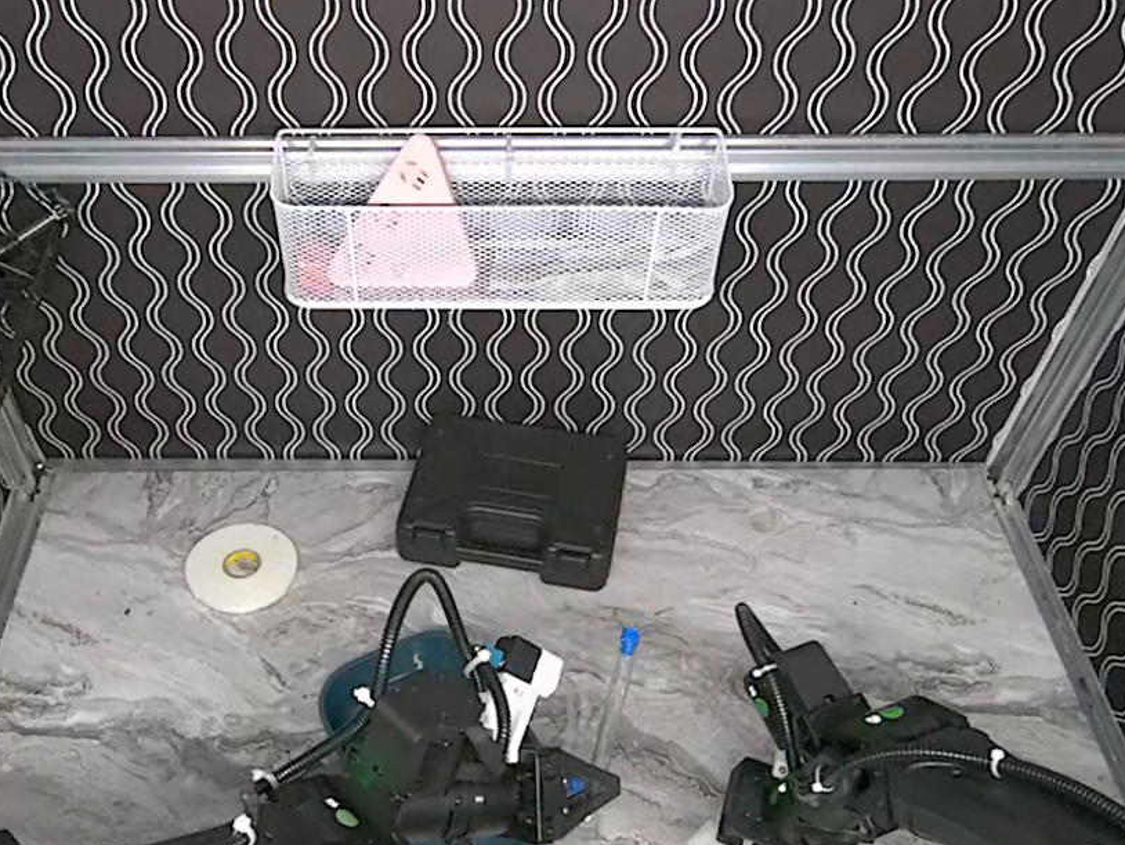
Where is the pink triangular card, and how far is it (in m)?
(409, 235), 0.880 m
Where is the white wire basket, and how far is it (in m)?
(373, 219), 0.913 m
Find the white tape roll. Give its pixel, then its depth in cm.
(237, 567), 113.8 cm
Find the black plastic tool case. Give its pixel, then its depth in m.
(539, 502), 1.140 m
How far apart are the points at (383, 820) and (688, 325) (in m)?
0.70
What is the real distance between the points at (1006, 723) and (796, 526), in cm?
30.3
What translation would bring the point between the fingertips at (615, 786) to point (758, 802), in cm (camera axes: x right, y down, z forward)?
11.4, 1.6, 1.4
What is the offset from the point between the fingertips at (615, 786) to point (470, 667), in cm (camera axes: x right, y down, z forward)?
-11.3, -9.7, -5.1
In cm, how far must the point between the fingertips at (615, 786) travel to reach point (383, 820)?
21.5
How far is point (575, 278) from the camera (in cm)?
91.6
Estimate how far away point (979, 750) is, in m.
0.61
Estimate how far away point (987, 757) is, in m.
0.58
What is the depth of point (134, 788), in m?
0.98
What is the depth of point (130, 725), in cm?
101.4
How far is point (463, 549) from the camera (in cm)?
111.1
